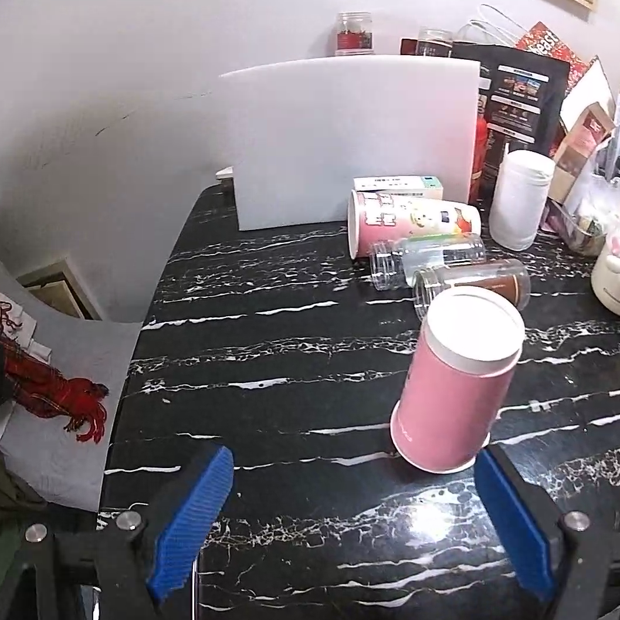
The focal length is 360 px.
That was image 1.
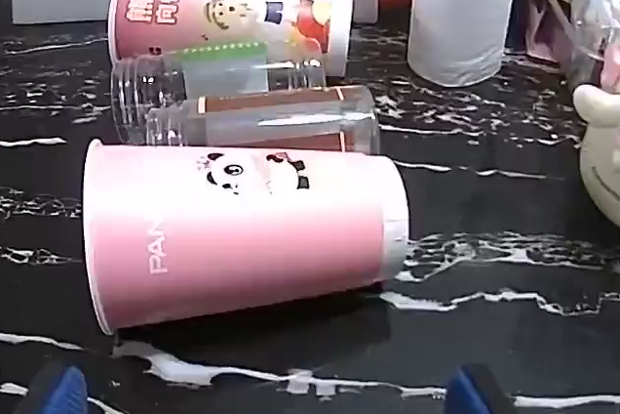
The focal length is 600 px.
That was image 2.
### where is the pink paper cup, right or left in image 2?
left

